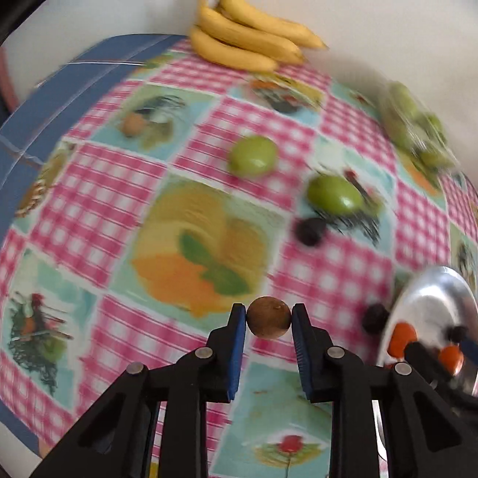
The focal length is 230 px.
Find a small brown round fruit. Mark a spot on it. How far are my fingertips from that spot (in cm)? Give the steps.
Where the fingertips would meet: at (265, 311), depth ~ 13.1 cm
Small brown round fruit: at (268, 314), depth ~ 11.7 cm
Forward = object depth - fingertip depth = 11.7 - 13.1 = -1.4 cm
Right of the fingertips ~ 0.1 cm
Down from the fingertips ~ -0.2 cm
Straight-line distance = sqrt(forward**2 + right**2 + down**2) = sqrt((-1.4)**2 + 0.1**2 + (-0.2)**2) = 1.4 cm
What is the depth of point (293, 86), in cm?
27.0
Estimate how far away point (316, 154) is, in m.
0.23
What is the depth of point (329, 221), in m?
0.21
